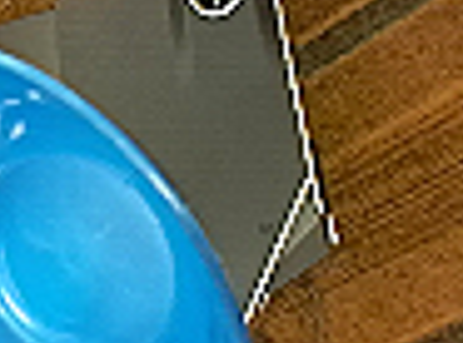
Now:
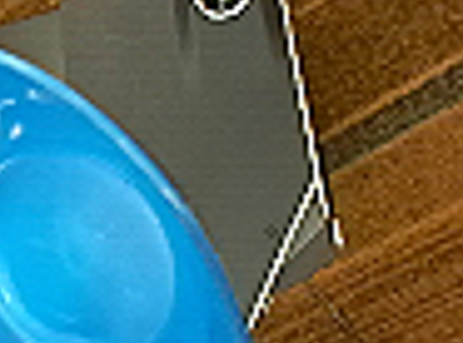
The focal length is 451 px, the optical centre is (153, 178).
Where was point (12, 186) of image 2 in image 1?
moved
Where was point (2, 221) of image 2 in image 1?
moved
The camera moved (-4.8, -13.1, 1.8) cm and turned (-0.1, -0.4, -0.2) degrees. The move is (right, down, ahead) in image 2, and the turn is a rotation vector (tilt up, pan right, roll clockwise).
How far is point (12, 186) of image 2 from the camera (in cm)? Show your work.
Same point in image 1: it moved, so can't triangulate
Depth by eye ≈ 17.5 cm
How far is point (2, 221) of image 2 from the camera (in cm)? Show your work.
Same point in image 1: it moved, so can't triangulate
Depth by eye ≈ 17.9 cm
